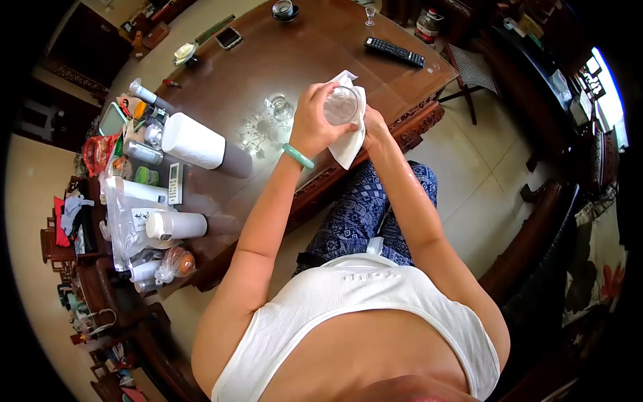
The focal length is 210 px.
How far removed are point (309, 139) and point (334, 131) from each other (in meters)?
0.05

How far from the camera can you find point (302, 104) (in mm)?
331

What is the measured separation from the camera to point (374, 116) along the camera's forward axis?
34.7 cm

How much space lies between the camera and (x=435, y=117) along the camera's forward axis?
2.141 feet

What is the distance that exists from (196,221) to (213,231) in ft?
0.19

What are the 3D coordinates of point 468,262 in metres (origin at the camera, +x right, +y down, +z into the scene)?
(1.071, 0.458, 1.135)

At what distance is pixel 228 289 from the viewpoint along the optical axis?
24.7cm

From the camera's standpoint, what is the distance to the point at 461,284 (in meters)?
0.22

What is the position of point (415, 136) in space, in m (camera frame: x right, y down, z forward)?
(0.355, -0.227, 0.670)

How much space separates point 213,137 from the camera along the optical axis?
0.45 m

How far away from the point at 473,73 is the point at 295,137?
3.418ft

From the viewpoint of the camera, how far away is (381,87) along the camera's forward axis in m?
0.45

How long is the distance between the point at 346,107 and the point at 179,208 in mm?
525

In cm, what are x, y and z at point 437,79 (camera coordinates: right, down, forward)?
(32.7, -32.6, 42.8)

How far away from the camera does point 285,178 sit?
1.131 feet

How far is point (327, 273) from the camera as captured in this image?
0.29 m
